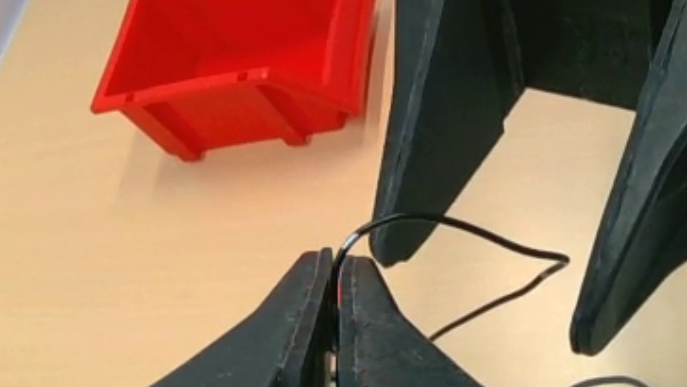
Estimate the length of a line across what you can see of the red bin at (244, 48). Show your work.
True size: about 19.0 cm
Edge pixels: (104, 70), (373, 30)
Size in the image = sqrt((373 - 104)^2 + (70 - 30)^2) = 272 px
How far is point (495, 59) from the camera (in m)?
0.200
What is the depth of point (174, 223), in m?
0.526
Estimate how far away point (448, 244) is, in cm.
42.9
